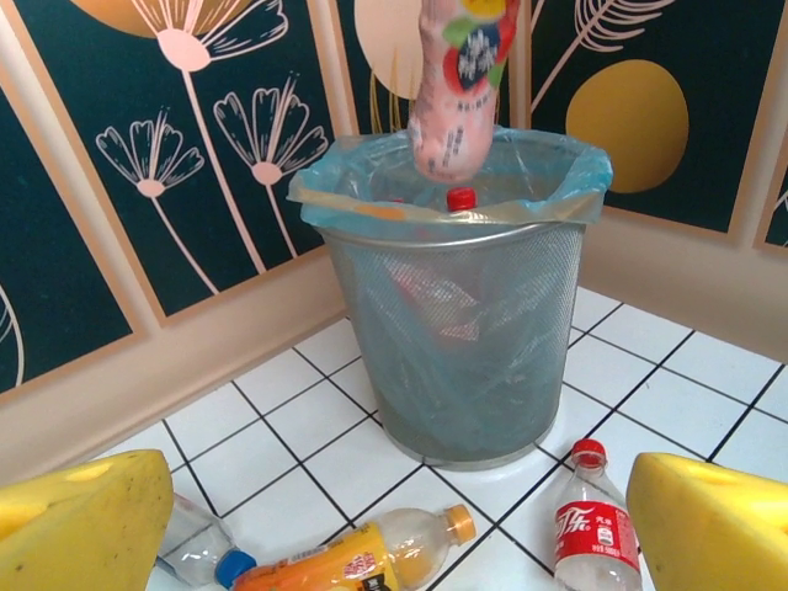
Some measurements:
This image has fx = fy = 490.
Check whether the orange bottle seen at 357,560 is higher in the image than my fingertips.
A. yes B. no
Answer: B.
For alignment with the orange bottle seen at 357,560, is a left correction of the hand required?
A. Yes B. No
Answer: A.
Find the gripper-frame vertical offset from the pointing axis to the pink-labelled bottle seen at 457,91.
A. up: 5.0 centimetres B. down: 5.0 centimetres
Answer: A.
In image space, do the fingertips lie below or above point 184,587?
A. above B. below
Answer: A.
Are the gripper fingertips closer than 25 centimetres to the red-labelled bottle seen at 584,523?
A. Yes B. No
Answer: B.
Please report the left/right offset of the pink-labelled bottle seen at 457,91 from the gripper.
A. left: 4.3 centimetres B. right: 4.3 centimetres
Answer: B.
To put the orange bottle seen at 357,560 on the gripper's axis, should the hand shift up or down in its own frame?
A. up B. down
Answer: B.
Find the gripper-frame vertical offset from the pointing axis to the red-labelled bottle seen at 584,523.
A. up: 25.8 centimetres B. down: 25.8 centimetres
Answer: B.
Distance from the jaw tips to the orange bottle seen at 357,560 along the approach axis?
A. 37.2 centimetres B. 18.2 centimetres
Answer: B.
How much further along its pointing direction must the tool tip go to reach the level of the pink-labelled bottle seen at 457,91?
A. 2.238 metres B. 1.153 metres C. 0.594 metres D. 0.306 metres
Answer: D.
